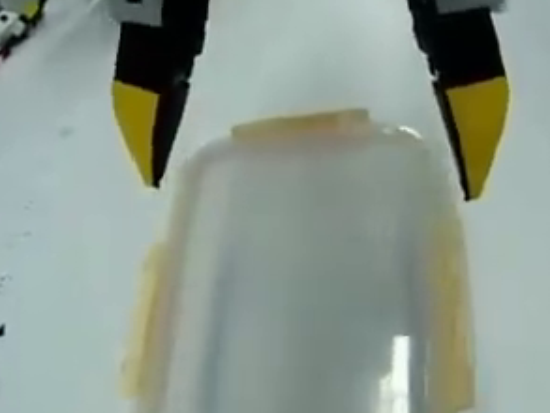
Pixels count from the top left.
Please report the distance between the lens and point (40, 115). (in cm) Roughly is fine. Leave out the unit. 42
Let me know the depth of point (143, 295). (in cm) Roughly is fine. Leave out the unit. 23
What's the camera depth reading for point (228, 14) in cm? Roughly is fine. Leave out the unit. 42
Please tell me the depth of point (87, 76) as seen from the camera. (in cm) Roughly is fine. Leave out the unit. 44
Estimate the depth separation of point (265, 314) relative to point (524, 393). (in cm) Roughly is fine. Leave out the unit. 6
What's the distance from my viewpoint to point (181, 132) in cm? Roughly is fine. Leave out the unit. 31
